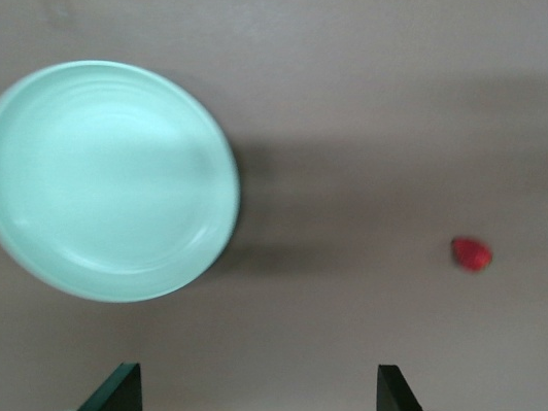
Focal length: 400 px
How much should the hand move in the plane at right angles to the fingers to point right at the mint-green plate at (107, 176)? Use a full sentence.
To aim the arm at the mint-green plate, jog it 14 centimeters left and 8 centimeters up.
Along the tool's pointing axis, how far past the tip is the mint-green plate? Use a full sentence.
Along the tool axis, the mint-green plate sits beyond the tool tip by 18 centimeters.
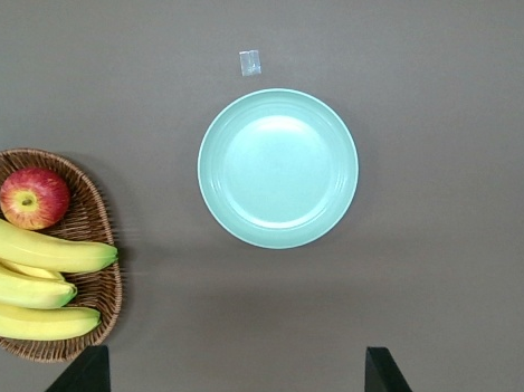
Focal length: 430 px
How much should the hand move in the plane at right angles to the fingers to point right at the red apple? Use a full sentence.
To aim the arm at the red apple, jog it 25 centimeters left and 3 centimeters up.
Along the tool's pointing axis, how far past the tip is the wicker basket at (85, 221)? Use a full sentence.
Along the tool axis, the wicker basket sits beyond the tool tip by 39 centimeters.
